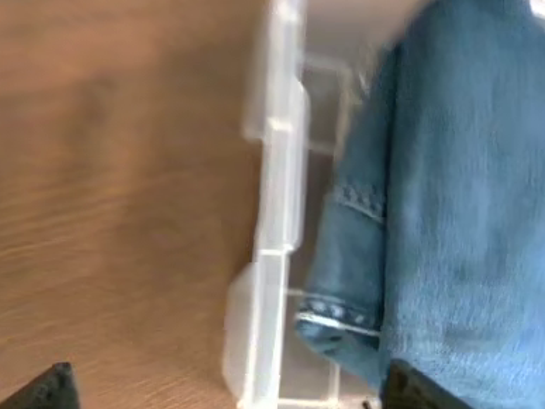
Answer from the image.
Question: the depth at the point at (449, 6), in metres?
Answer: 0.252 m

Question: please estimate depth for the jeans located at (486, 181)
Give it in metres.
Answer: 0.228 m

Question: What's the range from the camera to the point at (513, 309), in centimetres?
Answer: 21.6 cm

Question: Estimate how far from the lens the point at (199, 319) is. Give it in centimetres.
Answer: 27.5 cm

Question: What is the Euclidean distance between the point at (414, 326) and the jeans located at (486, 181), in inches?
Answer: 3.2 in

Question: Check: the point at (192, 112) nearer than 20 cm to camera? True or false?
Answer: false

